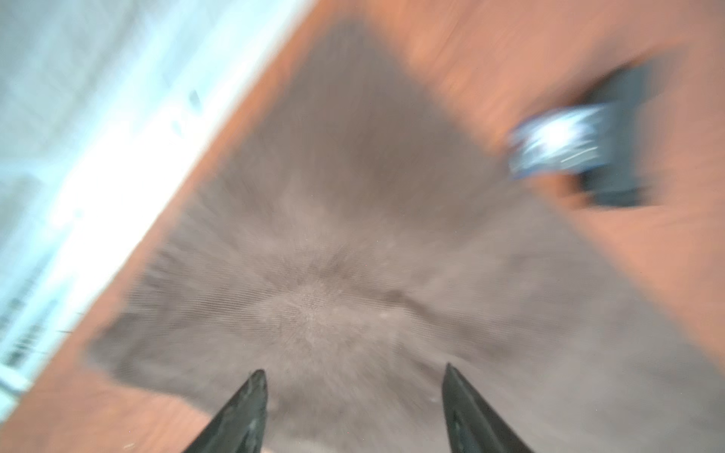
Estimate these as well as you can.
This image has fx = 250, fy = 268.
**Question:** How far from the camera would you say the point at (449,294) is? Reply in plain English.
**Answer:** The range from the camera to the point at (449,294) is 168mm.

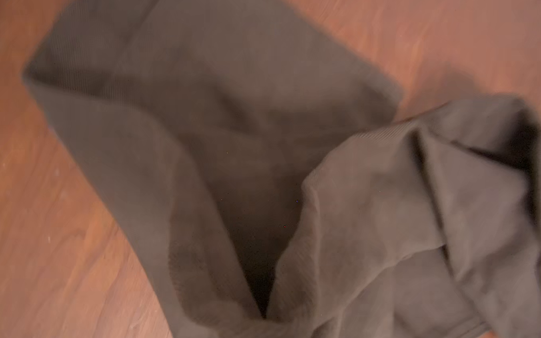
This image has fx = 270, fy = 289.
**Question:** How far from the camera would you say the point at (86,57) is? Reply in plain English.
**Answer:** The range from the camera to the point at (86,57) is 211mm.

